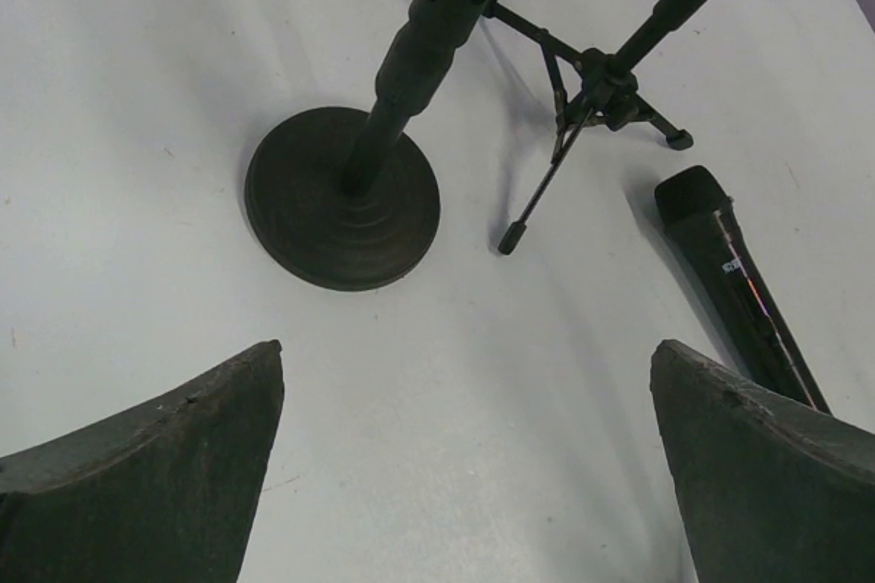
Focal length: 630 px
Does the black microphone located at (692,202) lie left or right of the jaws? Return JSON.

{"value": "right"}

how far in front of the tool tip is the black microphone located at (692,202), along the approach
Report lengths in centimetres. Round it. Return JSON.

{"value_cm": 23}

